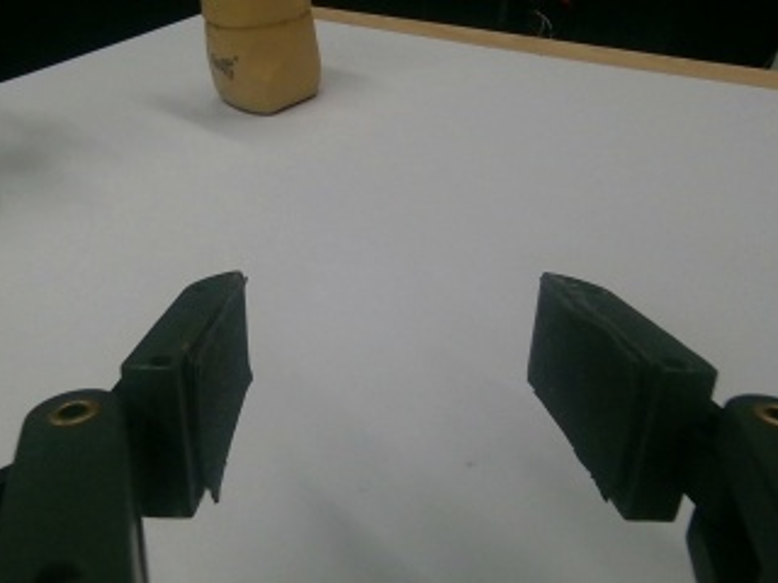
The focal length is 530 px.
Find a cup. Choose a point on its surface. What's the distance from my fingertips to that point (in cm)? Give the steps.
Where the fingertips would meet: at (385, 322), depth ≈ 11.2 cm
Cup: at (263, 57), depth ≈ 34.3 cm
Forward = object depth − fingertip depth = 34.3 − 11.2 = 23.1 cm
Right of the fingertips ≈ -6.1 cm
Down from the fingertips ≈ -15.9 cm
Distance = √(forward² + right² + down²) = √(23.1² + (-6.1)² + (-15.9)²) = 28.7 cm
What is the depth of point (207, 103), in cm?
40.1
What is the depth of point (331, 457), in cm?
16.6
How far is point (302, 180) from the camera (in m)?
0.297
